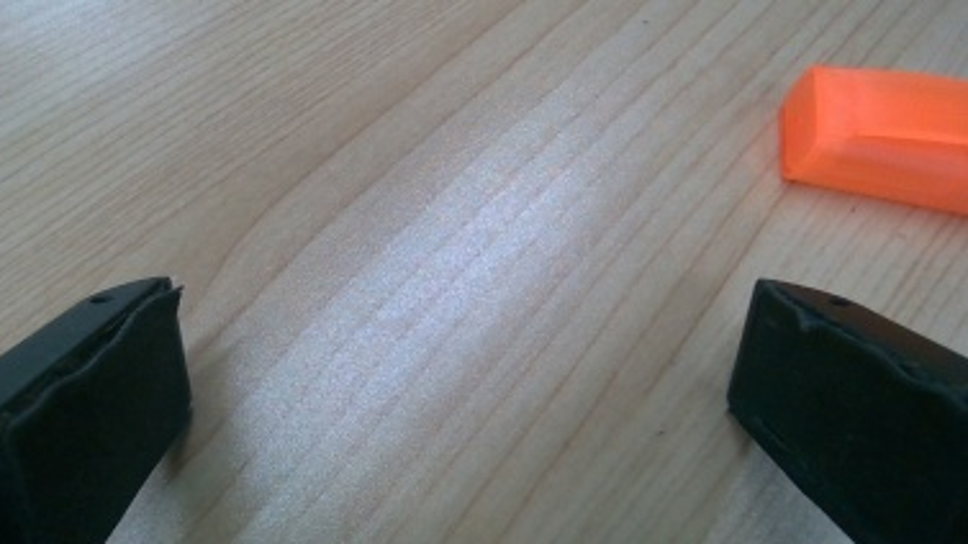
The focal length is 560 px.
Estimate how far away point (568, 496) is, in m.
0.091
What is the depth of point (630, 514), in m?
0.090
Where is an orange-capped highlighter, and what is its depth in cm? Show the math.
Position in the image: (871, 121)
Opposite edges: (869, 194), (887, 72)
Apparent size = √((887 - 869)² + (194 - 72)²) = 123 px
Real size ≈ 2.3 cm
Depth = focal length × real size / apparent size = 560 × 2.3 / 123 = 10.5 cm
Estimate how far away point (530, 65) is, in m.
0.126
